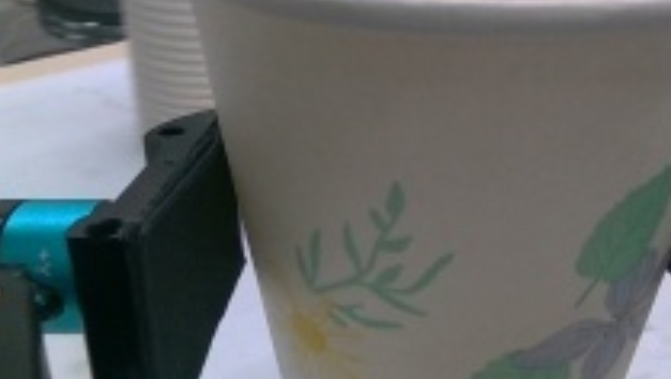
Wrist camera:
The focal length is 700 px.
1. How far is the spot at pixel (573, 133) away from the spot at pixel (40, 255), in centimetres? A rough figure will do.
6 centimeters
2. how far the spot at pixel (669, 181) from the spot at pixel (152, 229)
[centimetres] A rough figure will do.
5 centimeters
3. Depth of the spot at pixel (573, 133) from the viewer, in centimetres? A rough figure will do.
6 centimeters
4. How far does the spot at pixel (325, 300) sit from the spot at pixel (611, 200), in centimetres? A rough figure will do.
3 centimeters
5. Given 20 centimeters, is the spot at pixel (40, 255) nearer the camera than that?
yes
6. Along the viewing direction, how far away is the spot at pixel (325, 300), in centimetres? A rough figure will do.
8 centimeters
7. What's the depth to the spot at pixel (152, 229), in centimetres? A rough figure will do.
7 centimeters
